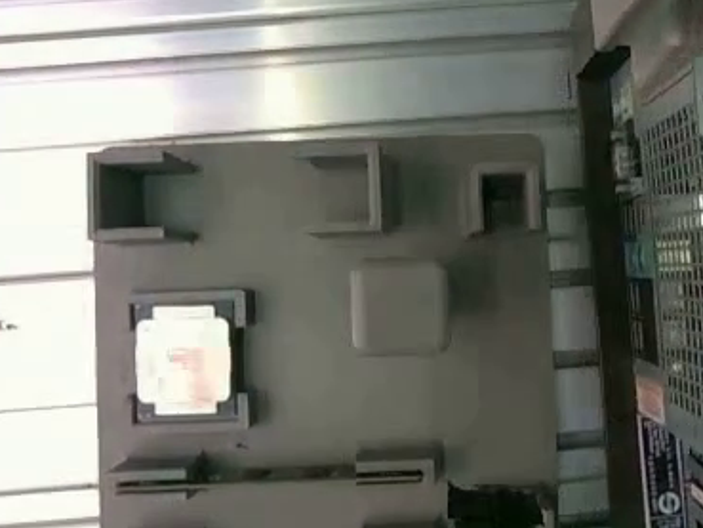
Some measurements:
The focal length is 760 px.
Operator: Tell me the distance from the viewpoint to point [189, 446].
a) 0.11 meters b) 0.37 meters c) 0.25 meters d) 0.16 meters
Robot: b
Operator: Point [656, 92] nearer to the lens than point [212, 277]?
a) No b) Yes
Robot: b
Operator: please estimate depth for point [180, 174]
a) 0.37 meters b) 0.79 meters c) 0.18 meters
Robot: a
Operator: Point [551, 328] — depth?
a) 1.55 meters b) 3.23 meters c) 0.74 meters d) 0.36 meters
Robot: d
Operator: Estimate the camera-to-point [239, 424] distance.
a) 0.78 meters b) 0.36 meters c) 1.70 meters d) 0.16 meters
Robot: b
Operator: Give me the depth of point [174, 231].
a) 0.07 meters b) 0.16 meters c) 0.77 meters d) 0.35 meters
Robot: d
